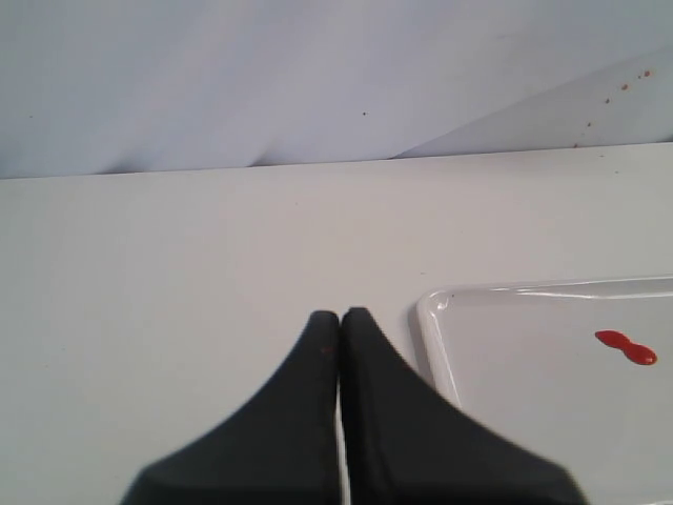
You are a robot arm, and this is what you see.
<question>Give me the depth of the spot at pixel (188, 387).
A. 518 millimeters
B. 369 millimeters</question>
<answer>B</answer>
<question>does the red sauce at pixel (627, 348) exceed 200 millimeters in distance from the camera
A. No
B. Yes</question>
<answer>B</answer>
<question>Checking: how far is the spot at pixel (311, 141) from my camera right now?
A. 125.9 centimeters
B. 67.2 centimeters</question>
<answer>B</answer>
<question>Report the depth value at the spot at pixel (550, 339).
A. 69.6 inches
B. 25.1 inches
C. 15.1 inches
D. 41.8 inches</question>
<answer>C</answer>
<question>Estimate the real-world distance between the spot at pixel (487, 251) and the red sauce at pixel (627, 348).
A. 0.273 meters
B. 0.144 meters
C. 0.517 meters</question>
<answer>B</answer>
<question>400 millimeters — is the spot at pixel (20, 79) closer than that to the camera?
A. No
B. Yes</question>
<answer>A</answer>
